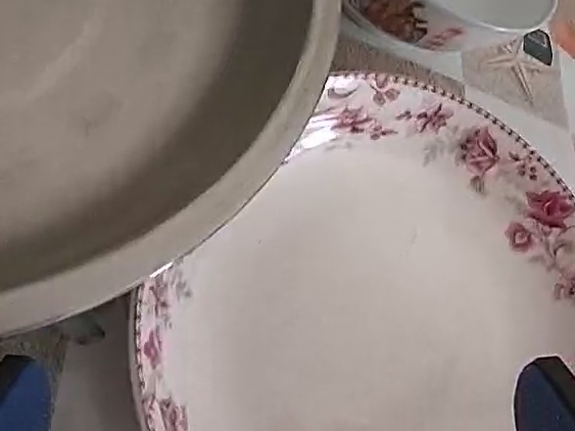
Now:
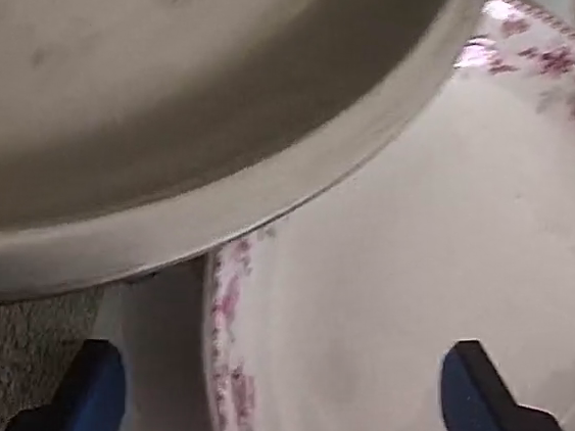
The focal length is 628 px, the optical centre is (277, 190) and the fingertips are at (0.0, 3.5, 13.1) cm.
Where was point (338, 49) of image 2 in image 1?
[209, 146]
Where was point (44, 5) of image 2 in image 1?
out of view
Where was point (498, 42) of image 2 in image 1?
[374, 111]
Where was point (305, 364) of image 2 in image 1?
[231, 392]
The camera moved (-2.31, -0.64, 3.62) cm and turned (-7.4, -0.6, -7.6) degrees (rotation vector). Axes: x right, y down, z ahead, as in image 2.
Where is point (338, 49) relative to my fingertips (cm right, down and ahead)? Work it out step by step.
Same point in image 1: (209, 146)
Lens distortion: small
Corrected for the turn = (209, 146) rotated by (7.4, 0.6, 7.6) degrees = (226, 55)
Shift in x = 226 - 338 = -112 px
Pixels from centre = 226 - 277 = -51 px
Depth = (focal length · move right - pixels from centre · move ahead) / shift = (628 · (-2.31) - (-51) · 3.62) / (-112) = (-1450.68 - (-184.62)) / (-112) = -1266.06 / (-112) = 11.3 cm
Right of the camera = (x - centre x) · depth / focal length = (338 - 277) · 11.3 / 628 = 1.1 cm
Down from the camera = (y - centre y) · depth / focal length = (49 - 190) · 11.3 / 628 = -2.5 cm
From the fingertips = (right, down, depth) - fingertips = (1.1, -2.5, 11.3) - (0.0, 3.5, 13.1) = (1.1, -6.0, -1.8) cm
Between the fingers? no
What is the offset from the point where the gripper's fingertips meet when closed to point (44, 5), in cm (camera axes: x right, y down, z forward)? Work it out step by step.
Same point in image 1: out of view, so can't triangulate
Depth ≈ 11.1 cm
Right of the camera ≈ -4.5 cm
Down from the camera ≈ -3.6 cm
From the fingertips = (right, down, depth) - fingertips = (-4.5, -3.6, 11.1) - (0.0, 3.5, 13.1) = (-4.5, -7.1, -2.0) cm
Between the fingers? no
